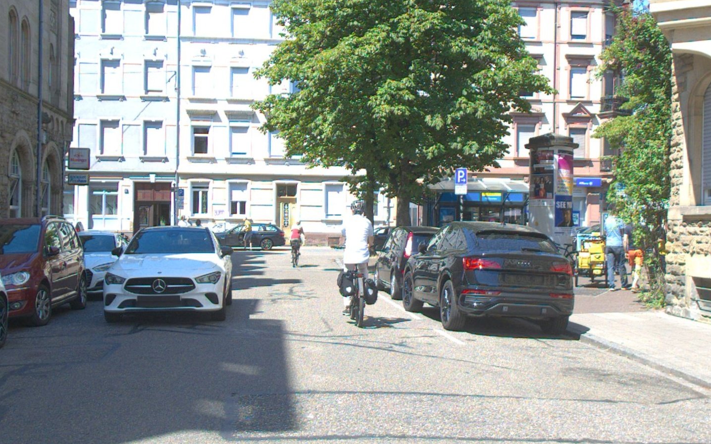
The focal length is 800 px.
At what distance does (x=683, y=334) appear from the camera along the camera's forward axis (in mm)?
11463

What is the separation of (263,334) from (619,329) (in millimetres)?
5412

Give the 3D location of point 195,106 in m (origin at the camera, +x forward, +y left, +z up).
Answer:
(49.80, 9.97, 6.85)

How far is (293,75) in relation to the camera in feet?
74.9

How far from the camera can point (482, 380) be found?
26.4 feet

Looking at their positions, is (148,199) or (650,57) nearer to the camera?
(650,57)

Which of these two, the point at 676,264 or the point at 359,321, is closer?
the point at 359,321

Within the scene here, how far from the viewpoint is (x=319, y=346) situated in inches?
383

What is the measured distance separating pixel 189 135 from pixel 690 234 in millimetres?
39872

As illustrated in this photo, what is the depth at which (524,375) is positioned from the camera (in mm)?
8460

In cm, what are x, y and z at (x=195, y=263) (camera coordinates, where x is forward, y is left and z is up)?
(1212, 242, -60)

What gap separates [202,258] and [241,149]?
38420 millimetres

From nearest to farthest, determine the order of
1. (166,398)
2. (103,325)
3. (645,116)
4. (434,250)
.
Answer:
(166,398), (103,325), (434,250), (645,116)

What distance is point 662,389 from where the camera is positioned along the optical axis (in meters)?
8.23

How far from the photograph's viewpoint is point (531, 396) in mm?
7548

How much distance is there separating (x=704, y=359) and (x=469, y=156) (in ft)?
46.6

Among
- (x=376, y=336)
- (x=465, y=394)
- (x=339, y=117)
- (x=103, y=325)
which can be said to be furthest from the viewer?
(x=339, y=117)

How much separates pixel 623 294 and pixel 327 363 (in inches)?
422

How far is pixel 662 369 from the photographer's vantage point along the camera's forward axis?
373 inches

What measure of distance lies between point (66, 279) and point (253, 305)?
3.47m

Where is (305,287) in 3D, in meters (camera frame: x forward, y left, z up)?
(20.15, 1.26, -1.57)

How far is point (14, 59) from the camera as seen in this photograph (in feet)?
82.1

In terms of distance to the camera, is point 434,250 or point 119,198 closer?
point 434,250
